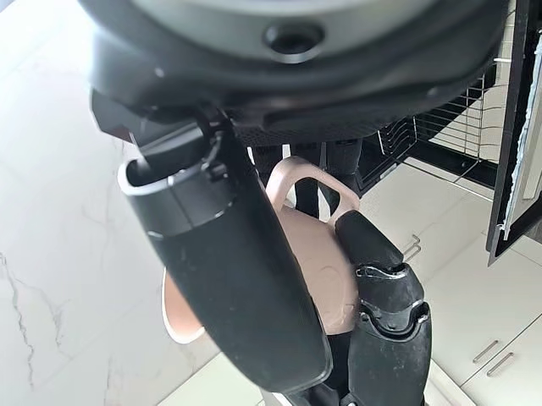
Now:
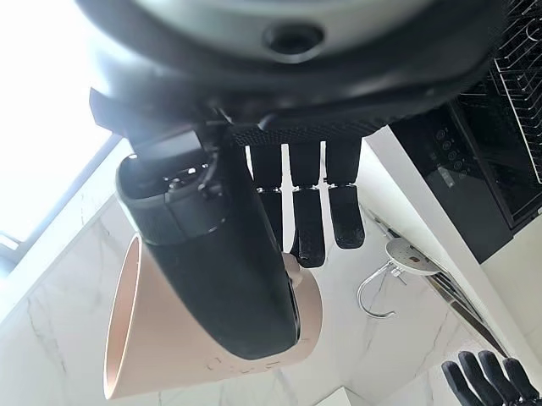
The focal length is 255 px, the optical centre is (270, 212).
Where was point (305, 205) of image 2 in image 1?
moved
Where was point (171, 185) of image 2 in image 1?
moved
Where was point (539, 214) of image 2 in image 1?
[381, 178]
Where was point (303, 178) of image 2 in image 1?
moved
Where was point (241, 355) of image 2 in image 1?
on the gripper
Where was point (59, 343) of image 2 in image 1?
out of view
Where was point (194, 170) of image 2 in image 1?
moved
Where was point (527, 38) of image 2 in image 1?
hidden
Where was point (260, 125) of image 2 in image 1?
on the gripper
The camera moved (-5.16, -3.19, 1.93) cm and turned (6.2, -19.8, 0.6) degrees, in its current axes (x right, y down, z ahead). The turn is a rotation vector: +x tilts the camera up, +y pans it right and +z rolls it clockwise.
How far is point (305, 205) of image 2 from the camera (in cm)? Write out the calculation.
Same point in image 1: it moved, so can't triangulate
Estimated depth ≈ 15.1 cm
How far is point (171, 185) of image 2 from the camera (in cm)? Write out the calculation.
Same point in image 1: it moved, so can't triangulate
Estimated depth ≈ 6.0 cm
